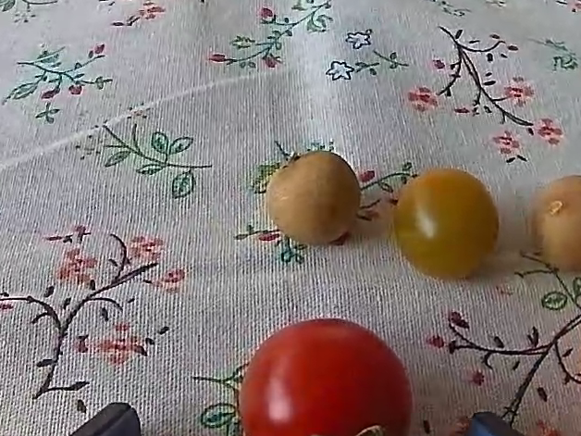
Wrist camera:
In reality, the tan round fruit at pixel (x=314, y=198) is 25 millimetres wide.
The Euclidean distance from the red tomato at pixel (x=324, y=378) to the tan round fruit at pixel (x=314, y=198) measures 57 millimetres.
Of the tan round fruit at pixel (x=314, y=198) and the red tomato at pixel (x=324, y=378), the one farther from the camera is the tan round fruit.
